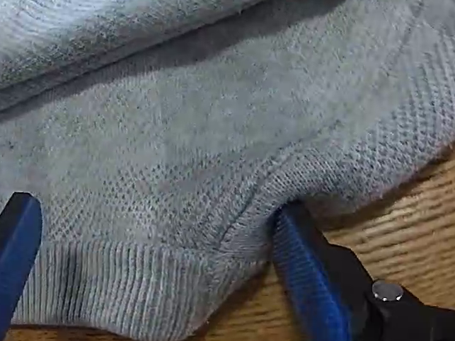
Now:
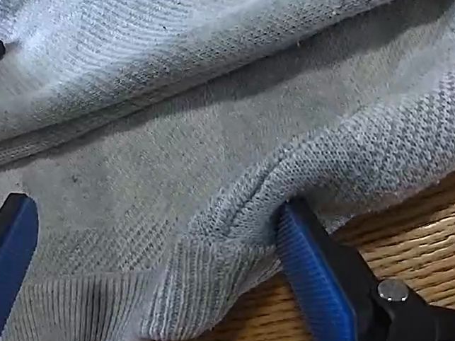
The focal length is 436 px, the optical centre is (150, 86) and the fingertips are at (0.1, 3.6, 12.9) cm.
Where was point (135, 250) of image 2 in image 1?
[68, 217]
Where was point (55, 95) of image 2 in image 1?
out of view
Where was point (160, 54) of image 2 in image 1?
[97, 19]
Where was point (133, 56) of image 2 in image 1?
[72, 23]
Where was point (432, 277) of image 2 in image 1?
[375, 253]
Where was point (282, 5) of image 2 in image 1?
out of view
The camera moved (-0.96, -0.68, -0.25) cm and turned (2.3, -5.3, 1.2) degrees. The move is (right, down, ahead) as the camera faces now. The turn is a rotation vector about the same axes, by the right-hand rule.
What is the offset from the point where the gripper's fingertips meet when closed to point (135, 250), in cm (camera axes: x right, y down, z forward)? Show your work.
Match in image 1: (68, 217)
Lens distortion: too large to triangulate
Depth by eye ≈ 16.4 cm
Right of the camera ≈ -0.6 cm
Down from the camera ≈ 6.5 cm
From the fingertips = (right, down, depth) - fingertips = (-0.6, 6.5, 16.4) - (0.1, 3.6, 12.9) = (-0.7, 2.9, 3.5) cm
If I closed now, would that point be between the fingertips? no
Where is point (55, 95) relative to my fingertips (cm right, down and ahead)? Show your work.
Match in image 1: out of view, so can't triangulate
Depth by eye ≈ 20.2 cm
Right of the camera = (x - centre x) * depth / focal length = (55 - 150) * 20.2 / 436 = -4.4 cm
Down from the camera = (y - centre y) * depth / focal length = (95 - 86) * 20.2 / 436 = 0.4 cm
From the fingertips = (right, down, depth) - fingertips = (-4.4, 0.4, 20.2) - (0.1, 3.6, 12.9) = (-4.5, -3.2, 7.3) cm
If I closed now, would that point be between the fingertips? no
